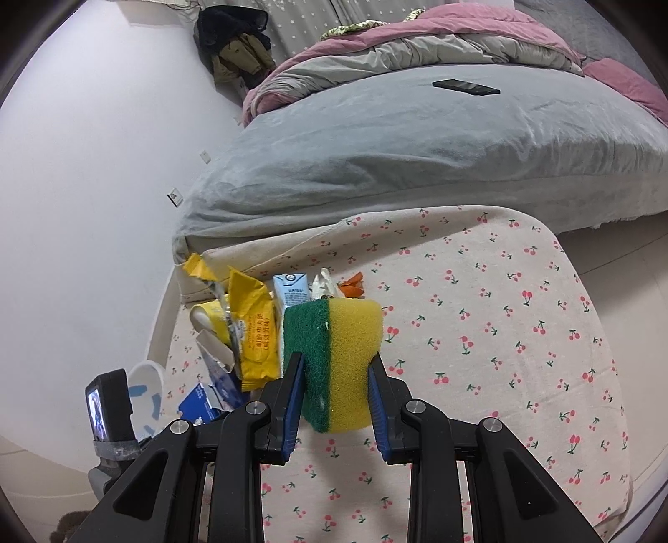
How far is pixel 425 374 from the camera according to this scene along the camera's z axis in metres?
0.223

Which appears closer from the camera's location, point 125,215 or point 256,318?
point 256,318

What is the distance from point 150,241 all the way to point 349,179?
3.478 ft

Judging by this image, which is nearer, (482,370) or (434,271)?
(482,370)

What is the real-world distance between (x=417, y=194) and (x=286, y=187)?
0.546ft

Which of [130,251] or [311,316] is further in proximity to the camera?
[130,251]

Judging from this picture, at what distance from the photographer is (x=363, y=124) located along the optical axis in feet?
1.156

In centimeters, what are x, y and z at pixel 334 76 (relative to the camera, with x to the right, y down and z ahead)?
(-0.2, -80.4, 70.6)

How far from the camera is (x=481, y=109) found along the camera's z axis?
11.54 inches

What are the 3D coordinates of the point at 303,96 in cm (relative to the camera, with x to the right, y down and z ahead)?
(-11.6, -73.3, 75.2)

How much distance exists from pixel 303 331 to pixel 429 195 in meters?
0.264

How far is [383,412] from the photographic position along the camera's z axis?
0.246 ft

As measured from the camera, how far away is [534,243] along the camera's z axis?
0.240 meters

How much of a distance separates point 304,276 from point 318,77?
0.903 metres

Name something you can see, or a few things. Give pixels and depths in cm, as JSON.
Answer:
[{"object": "green-and-yellow sponge", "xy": [334, 359], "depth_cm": 10.1}]

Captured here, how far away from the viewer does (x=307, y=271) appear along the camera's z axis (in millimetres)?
347

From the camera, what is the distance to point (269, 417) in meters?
0.072

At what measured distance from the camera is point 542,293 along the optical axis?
209 millimetres
